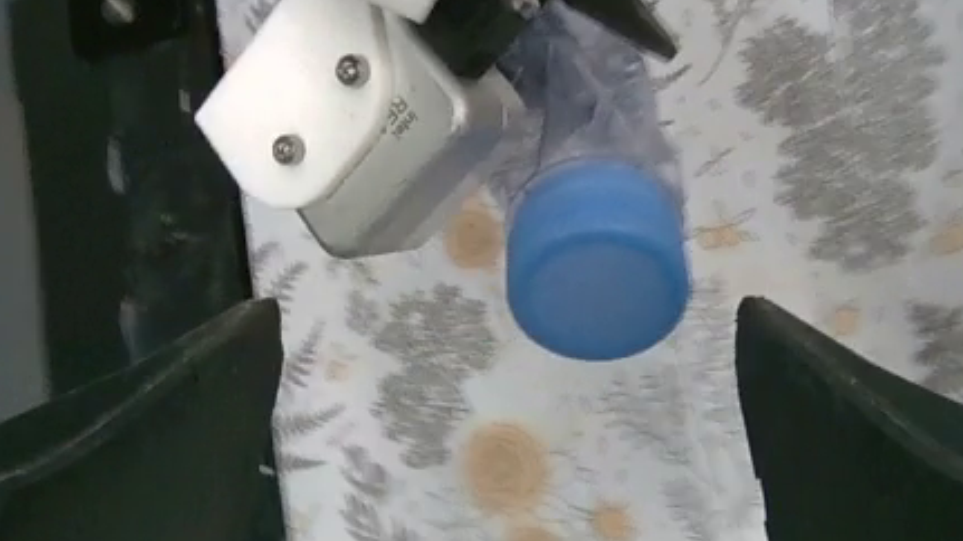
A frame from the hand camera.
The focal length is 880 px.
What is the current distance between the fingertips and the blue cap @ column 599, row 260? Round it.

2 cm

